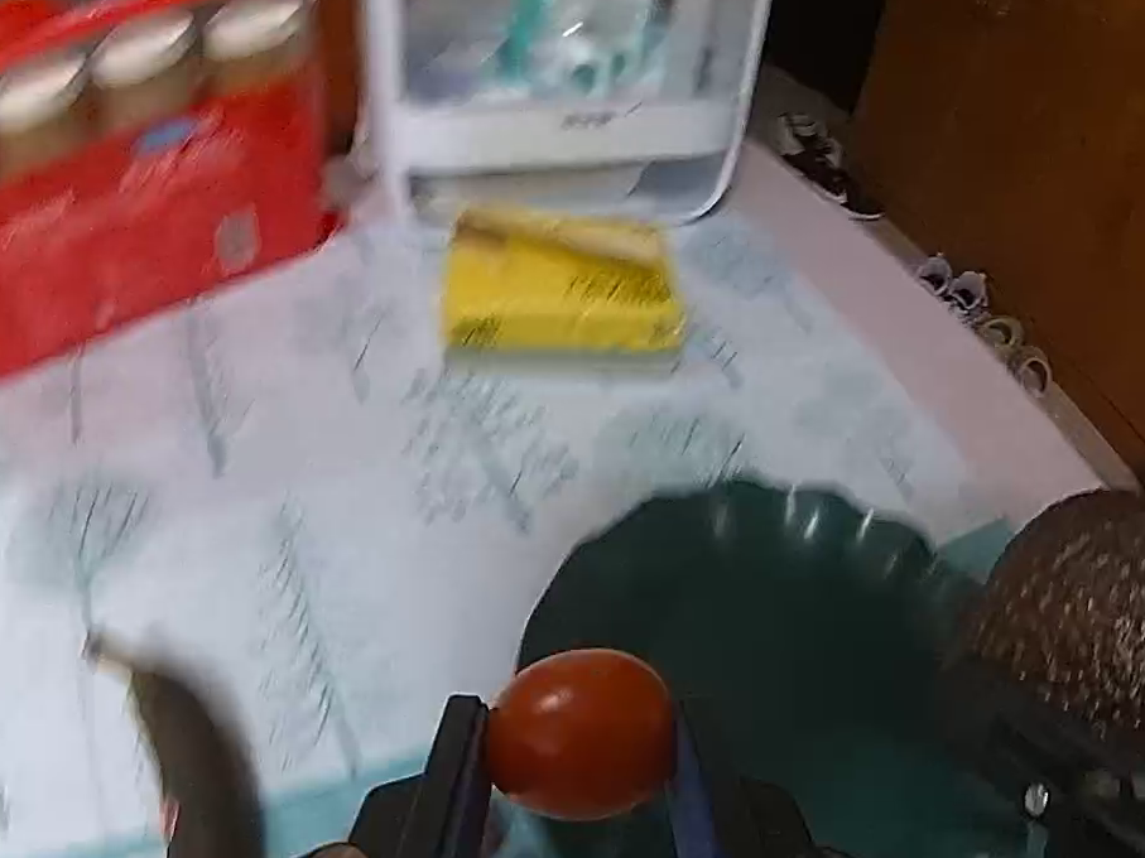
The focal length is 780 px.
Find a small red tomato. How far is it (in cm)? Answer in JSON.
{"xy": [581, 738], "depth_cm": 10.5}
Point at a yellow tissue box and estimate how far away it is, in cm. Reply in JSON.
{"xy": [532, 283], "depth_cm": 40.5}
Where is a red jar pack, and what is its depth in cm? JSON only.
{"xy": [68, 174], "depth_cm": 33.4}
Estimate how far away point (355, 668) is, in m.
0.328
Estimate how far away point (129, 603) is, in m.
0.334
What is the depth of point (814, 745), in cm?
31.5
